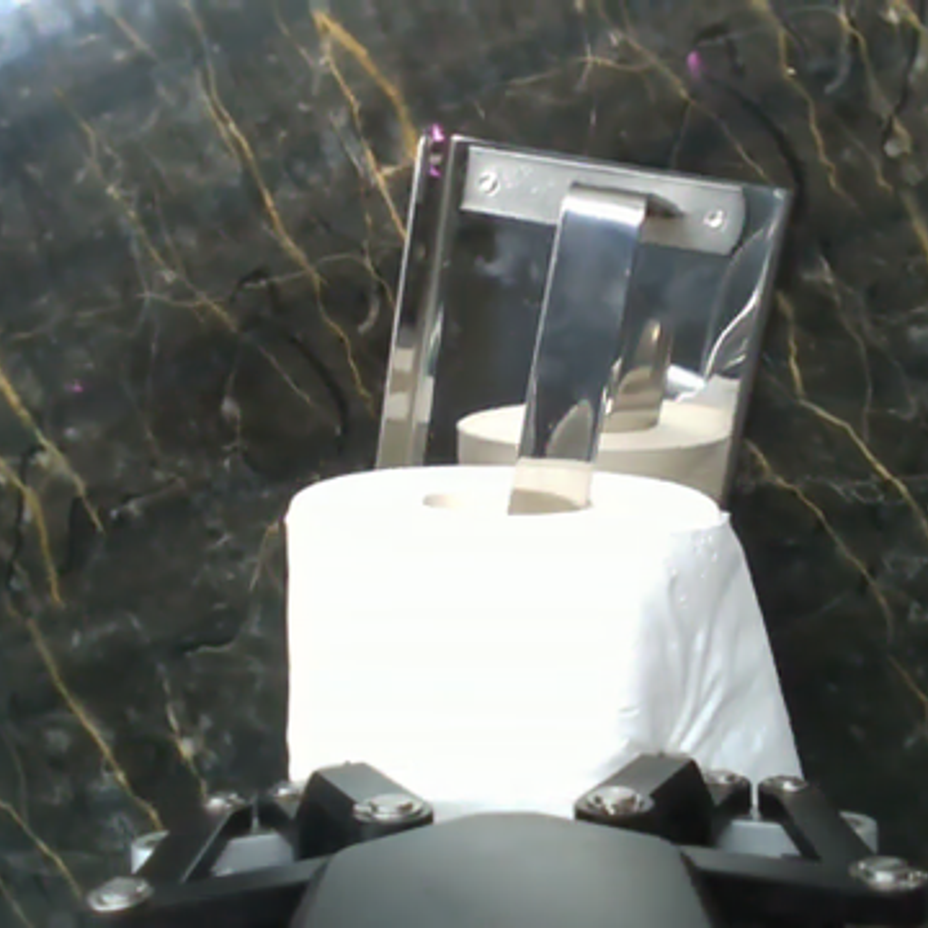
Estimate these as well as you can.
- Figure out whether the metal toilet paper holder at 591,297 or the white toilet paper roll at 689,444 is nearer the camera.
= metal toilet paper holder
